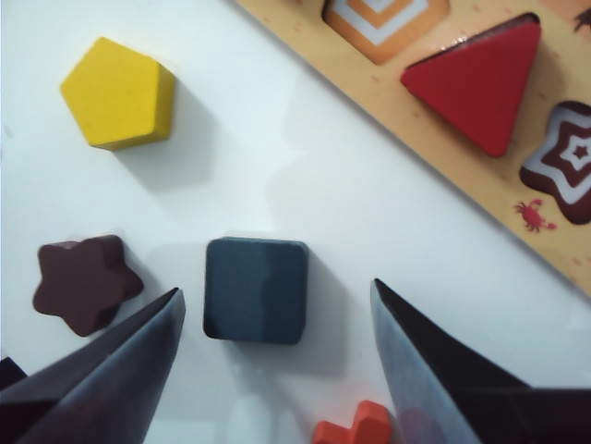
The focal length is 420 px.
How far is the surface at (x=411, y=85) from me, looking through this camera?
I'd say 115 millimetres.
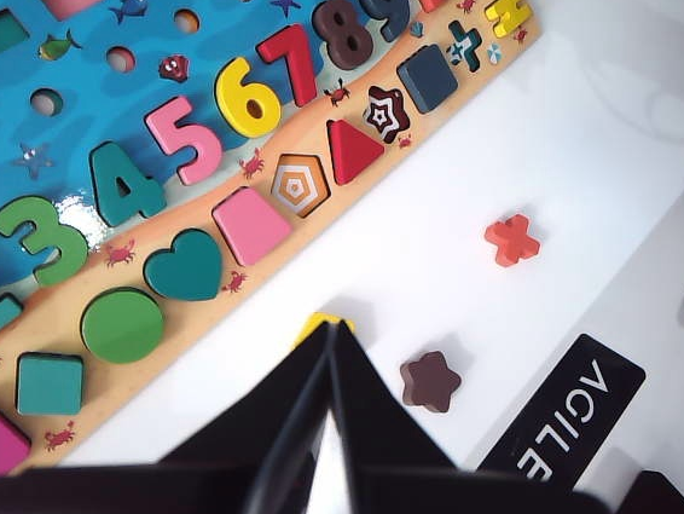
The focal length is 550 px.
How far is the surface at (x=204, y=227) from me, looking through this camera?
I'd say 270 millimetres.
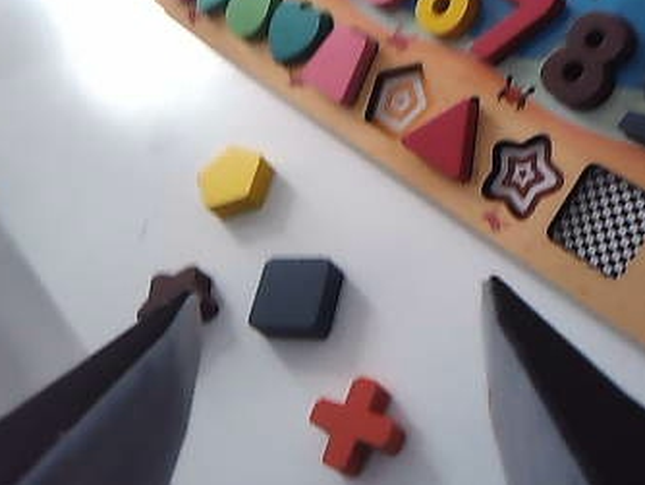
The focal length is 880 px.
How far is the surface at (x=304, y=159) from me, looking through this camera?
I'd say 398 millimetres.
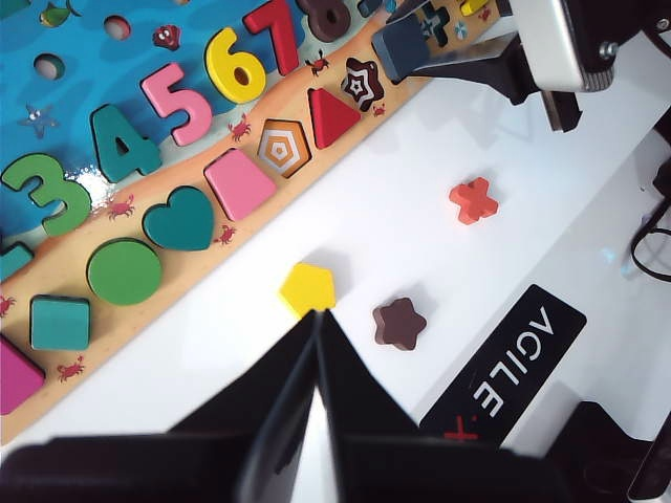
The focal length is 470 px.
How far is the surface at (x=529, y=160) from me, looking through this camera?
I'd say 367 millimetres.
